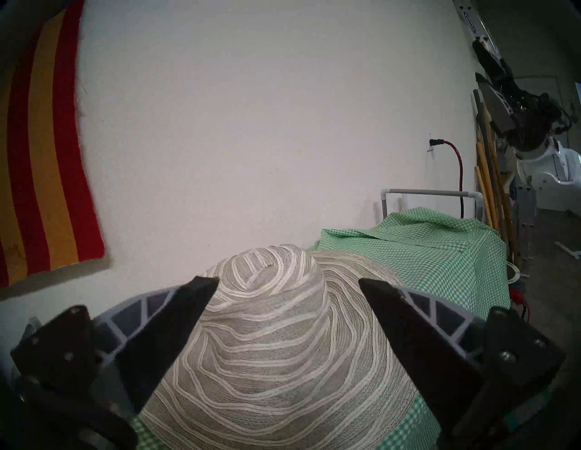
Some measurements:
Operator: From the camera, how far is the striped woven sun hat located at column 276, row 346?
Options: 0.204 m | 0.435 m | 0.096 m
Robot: 0.204 m
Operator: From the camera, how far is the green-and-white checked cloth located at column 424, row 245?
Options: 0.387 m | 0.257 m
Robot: 0.387 m
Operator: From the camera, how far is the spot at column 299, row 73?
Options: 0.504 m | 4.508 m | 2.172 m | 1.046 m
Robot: 0.504 m
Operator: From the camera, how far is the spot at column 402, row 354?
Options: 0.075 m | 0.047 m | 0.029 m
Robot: 0.075 m
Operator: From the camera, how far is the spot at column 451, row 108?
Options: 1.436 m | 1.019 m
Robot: 1.019 m
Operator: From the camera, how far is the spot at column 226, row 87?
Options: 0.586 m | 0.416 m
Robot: 0.416 m
